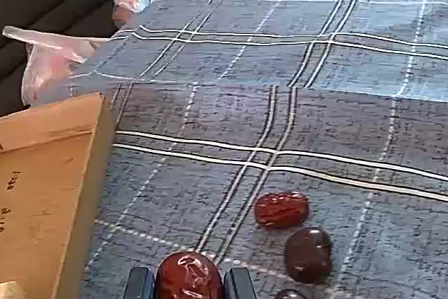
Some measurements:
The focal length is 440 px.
The physical width of the dark red date seen at 309,249 comes out to 2.4 cm.
The wrinkled red date seen at 191,293 sits 11.0 cm from the camera.
Of the cardboard tray seen at 3,201 and the dark red date seen at 309,249, the one with the larger depth is the cardboard tray.
